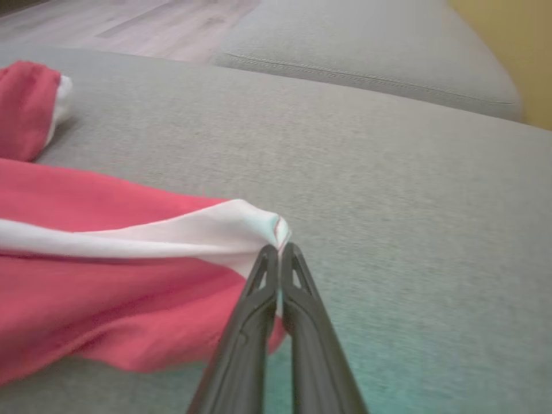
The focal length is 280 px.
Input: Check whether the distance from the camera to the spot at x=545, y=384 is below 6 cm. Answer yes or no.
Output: no
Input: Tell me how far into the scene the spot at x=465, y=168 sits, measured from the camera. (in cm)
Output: around 21.9 cm
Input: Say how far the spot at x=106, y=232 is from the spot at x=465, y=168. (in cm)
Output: around 24.4 cm
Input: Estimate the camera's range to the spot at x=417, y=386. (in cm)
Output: around 11.3 cm
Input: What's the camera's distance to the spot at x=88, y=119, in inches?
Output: around 8.8 in
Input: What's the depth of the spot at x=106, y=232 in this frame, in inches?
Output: around 4.8 in
